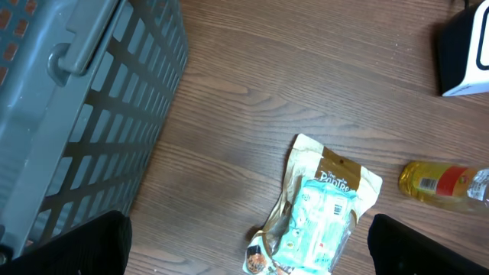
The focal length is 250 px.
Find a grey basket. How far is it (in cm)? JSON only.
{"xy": [90, 76], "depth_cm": 14.1}
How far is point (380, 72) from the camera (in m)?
0.404
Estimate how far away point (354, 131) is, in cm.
39.8
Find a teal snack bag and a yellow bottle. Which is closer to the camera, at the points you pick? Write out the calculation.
Teal snack bag: at (331, 187), depth ≈ 34.9 cm
Yellow bottle: at (448, 186), depth ≈ 30.9 cm
Comparison: 30.9 < 34.9
Closer to the camera: yellow bottle
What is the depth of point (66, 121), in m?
0.139
